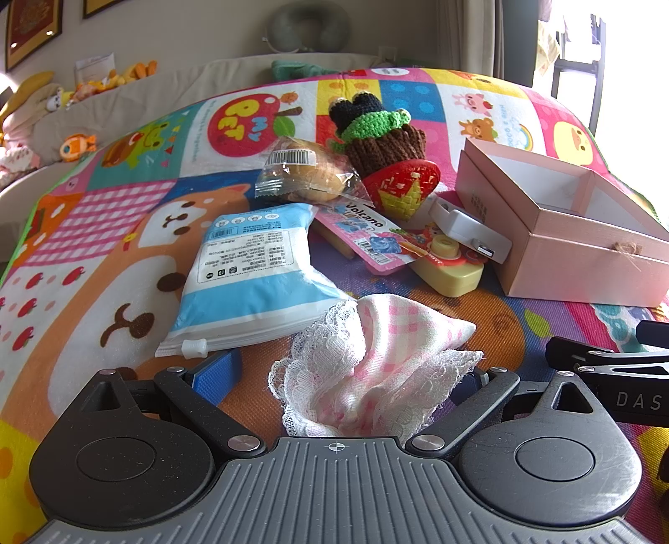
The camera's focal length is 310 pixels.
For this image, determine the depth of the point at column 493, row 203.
Depth: 9 in.
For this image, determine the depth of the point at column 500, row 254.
Depth: 7 in.
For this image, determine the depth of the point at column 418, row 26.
Depth: 37 in.
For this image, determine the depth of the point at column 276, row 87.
Depth: 18 in.
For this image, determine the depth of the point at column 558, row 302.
Depth: 8 in.
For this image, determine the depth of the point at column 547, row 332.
Depth: 7 in.
